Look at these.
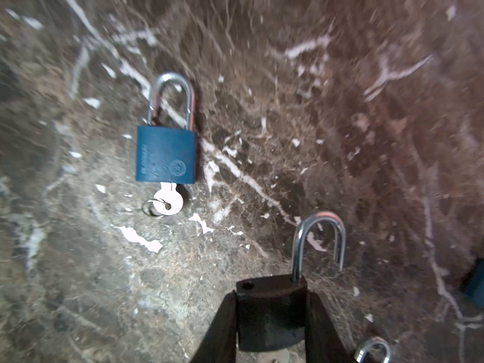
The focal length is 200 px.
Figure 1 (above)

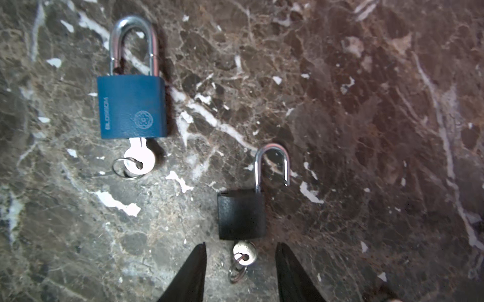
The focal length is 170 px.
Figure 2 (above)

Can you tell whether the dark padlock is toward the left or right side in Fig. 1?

left

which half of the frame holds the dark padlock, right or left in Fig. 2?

left

